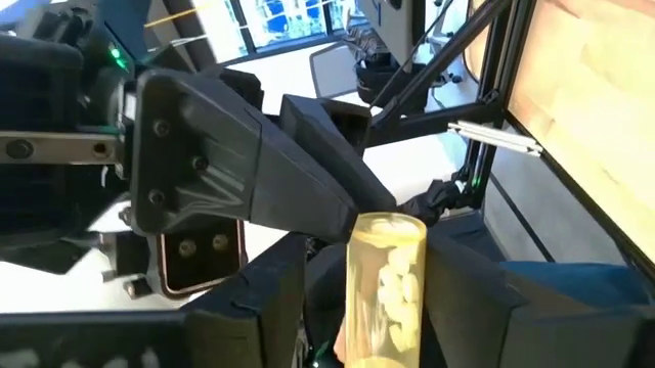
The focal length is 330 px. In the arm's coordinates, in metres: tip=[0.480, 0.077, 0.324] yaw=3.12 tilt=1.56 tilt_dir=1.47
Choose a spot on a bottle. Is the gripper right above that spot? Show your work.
Bottle: pixel (388, 286)
Spot straight below the gripper: right of the picture
Error right in the picture ~ 0.007 m, after correcting for the viewing angle (in raw pixels, the point is left of the landing spot)
Error up in the picture ~ 0.017 m
Picture right, in the arm's axes = (cos(yaw), sin(yaw)) = (cos(3.12), sin(3.12)) = (-1.000, 0.022)
Picture up, in the arm's axes = (-sin(yaw), cos(yaw)) = (-0.022, -1.000)
Move = error right * picture right + error up * picture up = 0.007 * (-1.000, 0.022) + 0.017 * (-0.022, -1.000) = (-0.007, -0.017) m
Goal = tip + move = (0.480, 0.077) + (-0.007, -0.017) = (0.473, 0.060) m
Length of the move = sqrt((-0.007)**2 + (-0.017)**2) = 0.018 m
Lined up (within 0.02 m)? 0.018 < 0.02, so yes
